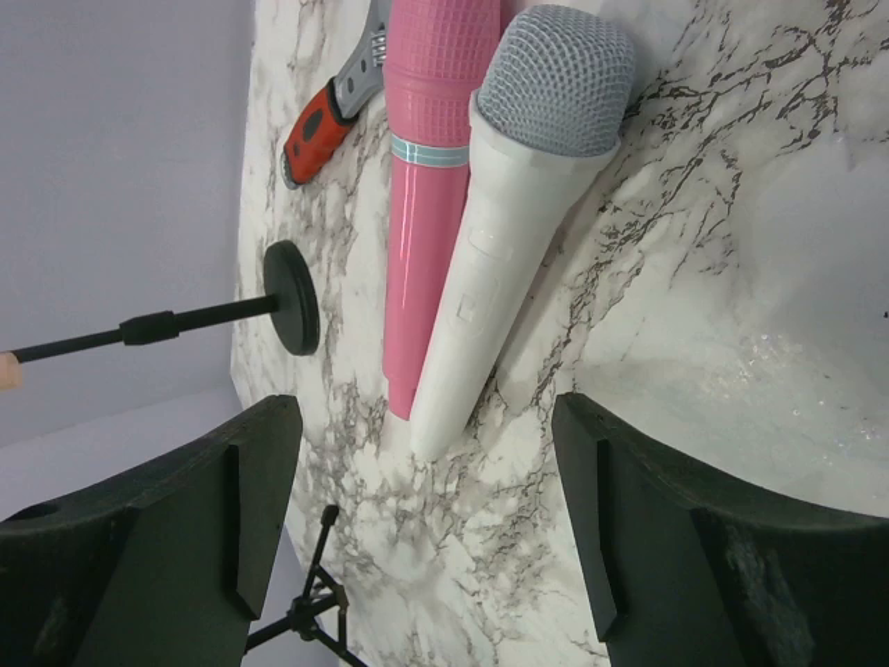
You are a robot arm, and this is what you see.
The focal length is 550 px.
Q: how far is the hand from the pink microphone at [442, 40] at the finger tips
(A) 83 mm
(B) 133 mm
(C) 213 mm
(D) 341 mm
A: (B) 133 mm
